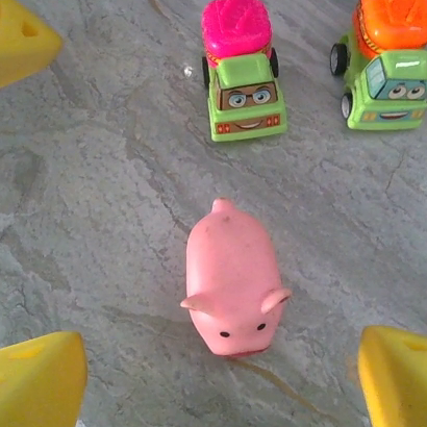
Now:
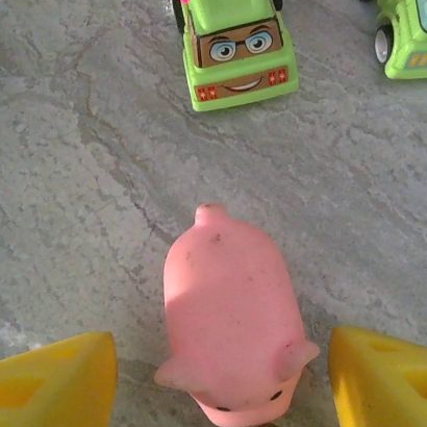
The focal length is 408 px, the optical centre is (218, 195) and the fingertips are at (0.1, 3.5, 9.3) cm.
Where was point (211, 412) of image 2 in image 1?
[214, 342]
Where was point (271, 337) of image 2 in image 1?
[260, 285]
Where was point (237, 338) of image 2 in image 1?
[237, 283]
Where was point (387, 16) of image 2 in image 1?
[349, 87]
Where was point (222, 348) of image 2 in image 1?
[226, 290]
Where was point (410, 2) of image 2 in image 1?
[363, 79]
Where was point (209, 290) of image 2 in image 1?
[220, 251]
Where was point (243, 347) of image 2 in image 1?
[240, 289]
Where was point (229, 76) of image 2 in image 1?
[240, 117]
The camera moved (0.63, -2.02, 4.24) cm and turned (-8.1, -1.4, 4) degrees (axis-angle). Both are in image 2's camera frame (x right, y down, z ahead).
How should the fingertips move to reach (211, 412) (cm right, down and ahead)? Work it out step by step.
Match in image 1: (214, 342)
Lens distortion: small
With the camera's turn undone = (214, 342) rotated by (8.1, 1.4, -4) degrees = (232, 279)
Parallax in y = 279 - 412 = -133 px
Pixels from centre = 279 - 195 = 84 px
Depth = (focal length * move down - pixels from centre * move ahead) / parallax = (408 * (-2.02) - 84 * 4.24) / (-133) = (-824.16 - 356.16) / (-133) = -1180.32 / (-133) = 8.9 cm
Right of the camera = (x - centre x) * depth / focal length = (211 - 218) * 8.9 / 408 = -0.2 cm
Down from the camera = (y - centre y) * depth / focal length = (412 - 195) * 8.9 / 408 = 4.7 cm
From the fingertips = (right, down, depth) - fingertips = (-0.2, 4.7, 8.9) - (0.1, 3.5, 9.3) = (-0.3, 1.2, -0.4) cm
Between the fingers? yes
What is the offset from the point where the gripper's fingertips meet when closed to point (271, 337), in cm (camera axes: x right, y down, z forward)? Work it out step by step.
Match in image 1: (260, 285)
Lens distortion: small
With the camera's turn undone = (260, 285) rotated by (8.1, 1.4, -4) degrees = (273, 223)
Parallax in y = 223 - 337 = -114 px
Pixels from centre = 223 - 195 = 28 px
Depth = (focal length * move down - pixels from centre * move ahead) / parallax = (408 * (-2.02) - 28 * 4.24) / (-114) = (-824.16 - 118.72) / (-114) = -942.88 / (-114) = 8.3 cm
Right of the camera = (x - centre x) * depth / focal length = (271 - 218) * 8.3 / 408 = 1.1 cm
Down from the camera = (y - centre y) * depth / focal length = (337 - 195) * 8.3 / 408 = 2.9 cm
From the fingertips = (right, down, depth) - fingertips = (1.1, 2.9, 8.3) - (0.1, 3.5, 9.3) = (1.0, -0.6, -1.0) cm
Between the fingers? maybe
